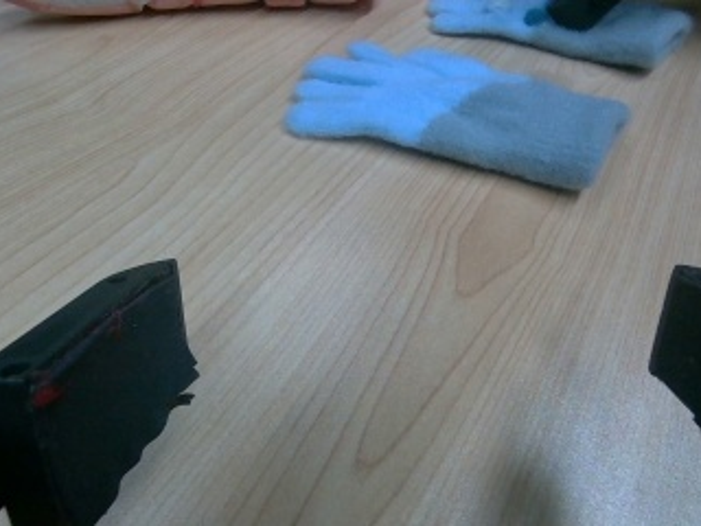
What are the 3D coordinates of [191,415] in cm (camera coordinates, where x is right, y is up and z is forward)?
(-3.9, -3.8, 12.0)

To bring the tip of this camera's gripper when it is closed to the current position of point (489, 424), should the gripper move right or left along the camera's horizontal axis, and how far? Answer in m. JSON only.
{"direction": "right", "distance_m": 0.020}

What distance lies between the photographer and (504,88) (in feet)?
0.649

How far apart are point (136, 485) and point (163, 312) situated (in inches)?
2.18

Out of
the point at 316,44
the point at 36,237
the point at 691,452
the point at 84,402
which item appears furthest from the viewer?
the point at 316,44

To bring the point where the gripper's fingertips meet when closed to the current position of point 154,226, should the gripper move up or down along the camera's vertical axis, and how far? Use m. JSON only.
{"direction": "up", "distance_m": 0.020}

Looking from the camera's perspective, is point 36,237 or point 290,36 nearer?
point 36,237

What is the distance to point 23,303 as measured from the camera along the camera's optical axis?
14.3 cm

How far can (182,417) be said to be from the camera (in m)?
0.120

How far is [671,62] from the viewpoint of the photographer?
246 millimetres

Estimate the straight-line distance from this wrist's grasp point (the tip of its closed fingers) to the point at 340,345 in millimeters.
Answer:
31

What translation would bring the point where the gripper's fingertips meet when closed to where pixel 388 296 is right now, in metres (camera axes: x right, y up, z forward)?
(-0.004, -0.003, 0.031)

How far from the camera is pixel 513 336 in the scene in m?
0.135

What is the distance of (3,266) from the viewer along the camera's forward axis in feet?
0.499

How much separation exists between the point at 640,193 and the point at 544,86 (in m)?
0.061

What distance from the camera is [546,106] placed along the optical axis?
0.615ft

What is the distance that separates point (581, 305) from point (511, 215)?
0.041 metres

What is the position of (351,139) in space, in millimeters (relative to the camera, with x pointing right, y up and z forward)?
(1, 51, 196)

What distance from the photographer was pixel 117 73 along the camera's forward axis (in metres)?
0.229

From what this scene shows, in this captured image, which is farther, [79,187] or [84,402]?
[79,187]

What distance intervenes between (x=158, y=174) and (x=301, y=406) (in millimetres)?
108

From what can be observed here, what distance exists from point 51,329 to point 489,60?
9.40 inches

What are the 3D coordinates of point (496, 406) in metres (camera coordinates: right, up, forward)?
(0.038, -0.037, 0.122)

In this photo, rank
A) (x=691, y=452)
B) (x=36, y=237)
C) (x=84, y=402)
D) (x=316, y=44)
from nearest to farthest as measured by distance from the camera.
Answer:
(x=84, y=402)
(x=691, y=452)
(x=36, y=237)
(x=316, y=44)

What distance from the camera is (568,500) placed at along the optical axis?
0.350ft

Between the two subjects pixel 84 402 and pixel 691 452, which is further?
pixel 691 452

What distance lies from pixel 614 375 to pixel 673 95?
172mm
